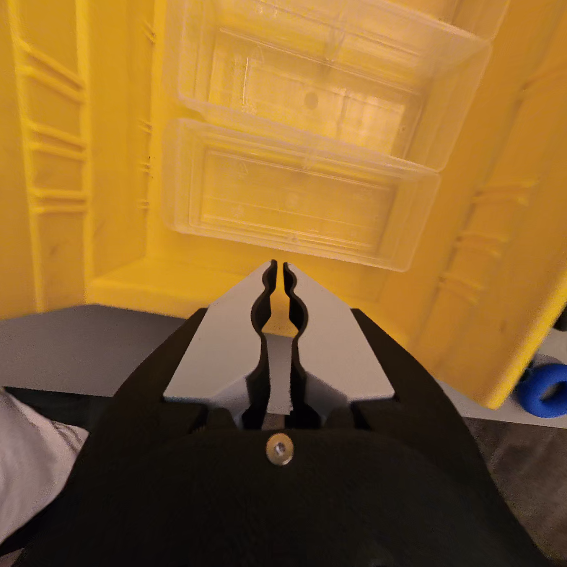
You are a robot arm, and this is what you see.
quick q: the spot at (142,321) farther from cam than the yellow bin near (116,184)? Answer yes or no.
yes
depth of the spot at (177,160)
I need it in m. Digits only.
0.156
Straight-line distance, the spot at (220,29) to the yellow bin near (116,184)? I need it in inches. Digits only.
4.2
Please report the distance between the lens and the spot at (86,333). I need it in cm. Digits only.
20.0
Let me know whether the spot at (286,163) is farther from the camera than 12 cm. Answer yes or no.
yes
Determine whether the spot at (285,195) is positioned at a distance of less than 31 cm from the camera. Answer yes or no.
yes
